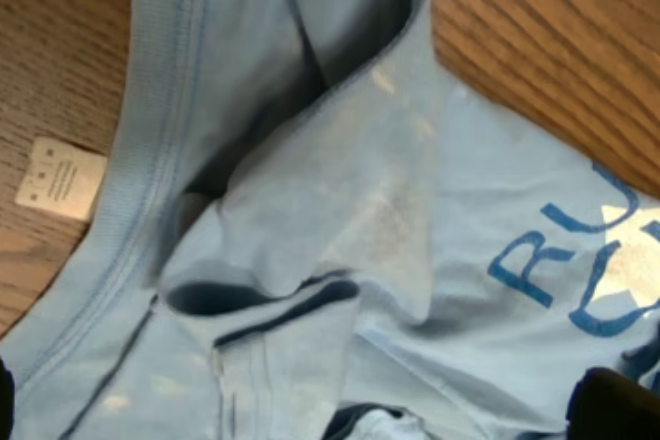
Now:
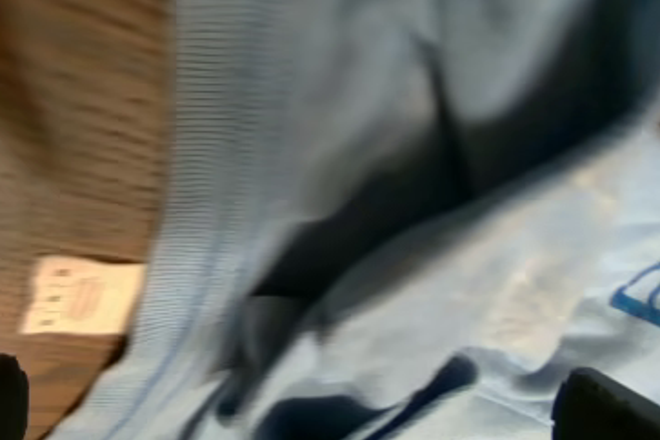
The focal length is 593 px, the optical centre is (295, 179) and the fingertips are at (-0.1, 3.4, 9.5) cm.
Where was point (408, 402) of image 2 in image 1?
[299, 298]
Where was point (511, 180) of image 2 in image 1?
[340, 82]
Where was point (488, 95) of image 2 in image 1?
[326, 30]
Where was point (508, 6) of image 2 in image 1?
out of view
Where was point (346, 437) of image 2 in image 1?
[244, 310]
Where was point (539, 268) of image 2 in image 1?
[391, 189]
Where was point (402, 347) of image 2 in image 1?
[284, 227]
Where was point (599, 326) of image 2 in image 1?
[477, 290]
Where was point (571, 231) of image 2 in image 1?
[405, 149]
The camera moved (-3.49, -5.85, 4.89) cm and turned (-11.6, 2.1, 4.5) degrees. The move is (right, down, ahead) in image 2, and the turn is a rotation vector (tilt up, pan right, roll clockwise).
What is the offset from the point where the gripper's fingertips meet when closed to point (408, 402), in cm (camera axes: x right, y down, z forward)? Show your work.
Same point in image 1: (299, 298)
Lens distortion: small
Corrected for the turn = (299, 298) rotated by (11.6, -2.1, -4.5) degrees = (282, 177)
Disparity in y = 177 - 402 = -225 px
Pixels from centre = 177 - 179 = -2 px
Depth = (focal length * move down - pixels from centre * move ahead) / disparity = (593 * (-5.85) - (-2) * 4.89) / (-225) = (-3469.05 - (-9.78)) / (-225) = -3459.27 / (-225) = 15.4 cm
Right of the camera = (x - centre x) * depth / focal length = (408 - 295) * 15.4 / 593 = 2.9 cm
Down from the camera = (y - centre y) * depth / focal length = (402 - 179) * 15.4 / 593 = 5.8 cm
From the fingertips = (right, down, depth) - fingertips = (2.9, 5.8, 15.4) - (-0.1, 3.4, 9.5) = (3.0, 2.4, 5.9) cm
Between the fingers? no
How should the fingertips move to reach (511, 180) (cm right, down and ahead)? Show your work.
Same point in image 1: (340, 82)
Lens distortion: small
Corrected for the turn = (340, 82) rotated by (11.6, -2.1, -4.5) degrees = (307, -50)
Disparity in y = -50 - 180 = -230 px
Pixels from centre = -50 - 179 = -229 px
Depth = (focal length * move down - pixels from centre * move ahead) / disparity = (593 * (-5.85) - (-229) * 4.89) / (-230) = (-3469.05 - (-1119.81)) / (-230) = -2349.24 / (-230) = 10.2 cm
Right of the camera = (x - centre x) * depth / focal length = (511 - 295) * 10.2 / 593 = 3.7 cm
Down from the camera = (y - centre y) * depth / focal length = (180 - 179) * 10.2 / 593 = 0.0 cm
From the fingertips = (right, down, depth) - fingertips = (3.7, 0.0, 10.2) - (-0.1, 3.4, 9.5) = (3.8, -3.4, 0.7) cm
Between the fingers? no
